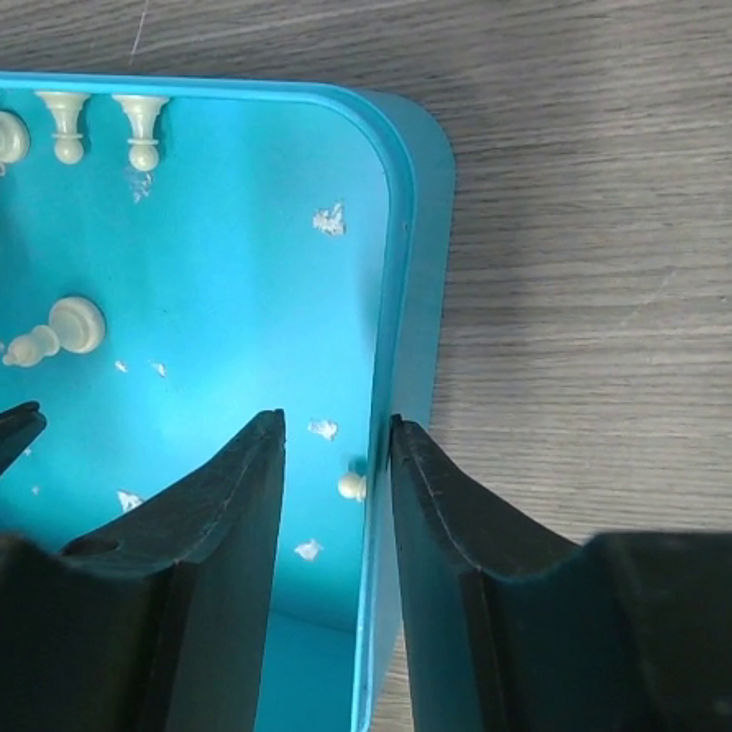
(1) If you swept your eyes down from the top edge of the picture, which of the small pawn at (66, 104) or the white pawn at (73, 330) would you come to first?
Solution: The small pawn.
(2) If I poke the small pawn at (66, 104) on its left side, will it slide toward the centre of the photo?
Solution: Yes.
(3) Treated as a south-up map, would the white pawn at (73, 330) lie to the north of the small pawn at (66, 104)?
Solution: Yes.
